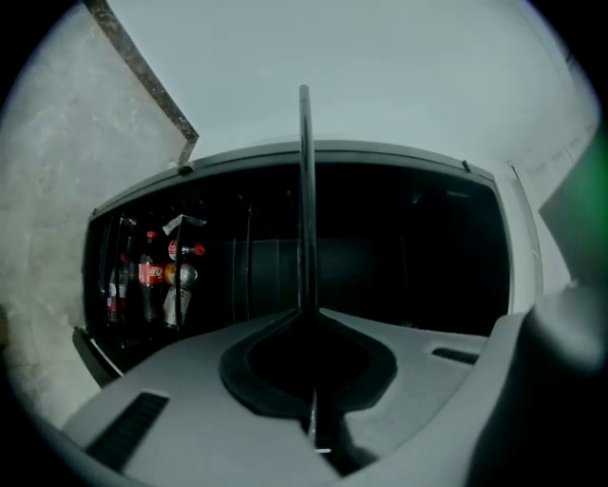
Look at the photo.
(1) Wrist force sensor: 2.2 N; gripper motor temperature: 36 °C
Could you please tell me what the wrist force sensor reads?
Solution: 2.2 N
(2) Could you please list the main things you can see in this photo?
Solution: Bottles, a dark compartment, a gripper, a pale floor
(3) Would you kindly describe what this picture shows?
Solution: A wide-angle view past a pale gripper shows a dark, open compartment with cola-style bottles and a few other items grouped at its left side.
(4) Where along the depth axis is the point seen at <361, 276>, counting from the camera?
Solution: around 400 millimetres
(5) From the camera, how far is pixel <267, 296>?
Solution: around 393 millimetres
